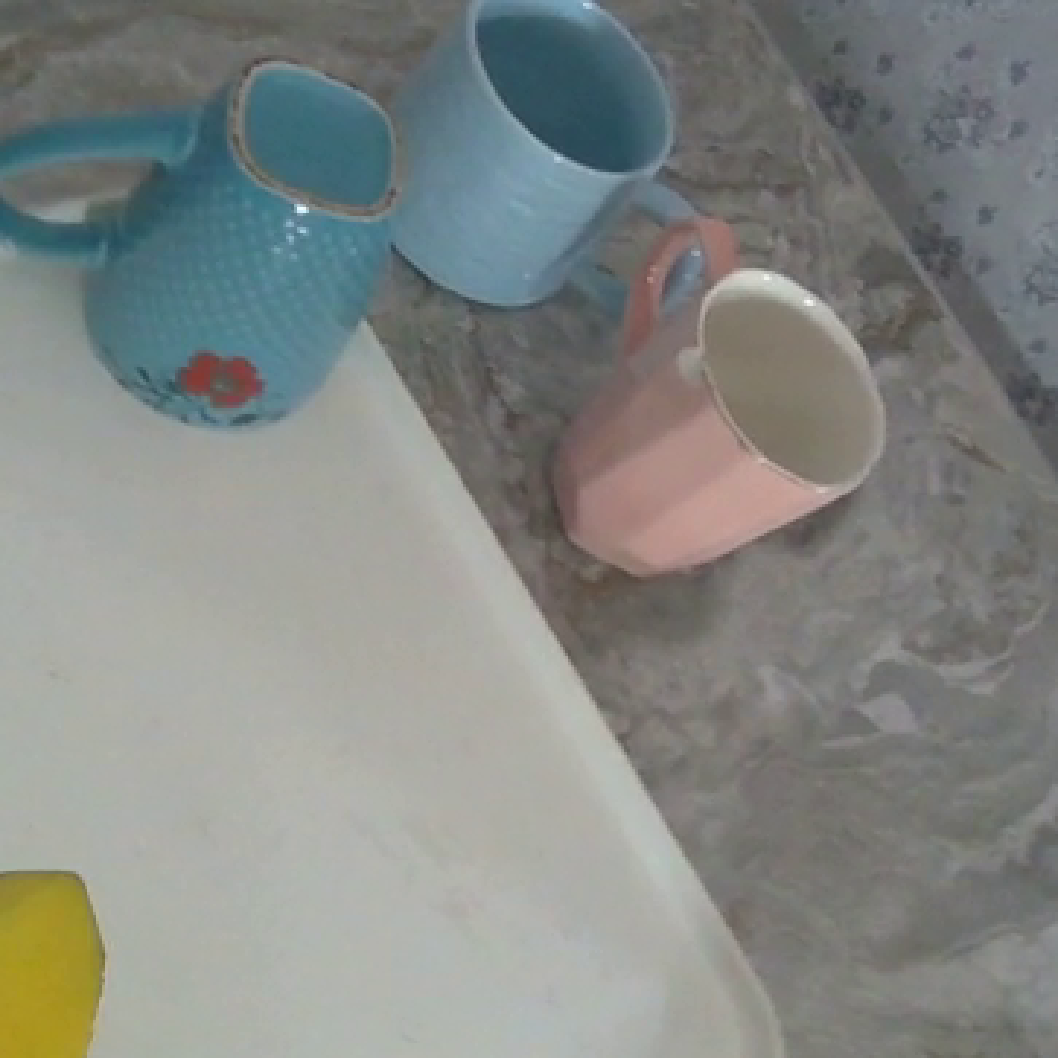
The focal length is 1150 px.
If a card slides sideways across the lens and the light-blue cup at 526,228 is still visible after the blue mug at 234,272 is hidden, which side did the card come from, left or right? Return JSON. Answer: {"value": "left"}
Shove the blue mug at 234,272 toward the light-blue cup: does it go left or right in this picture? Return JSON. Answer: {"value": "right"}
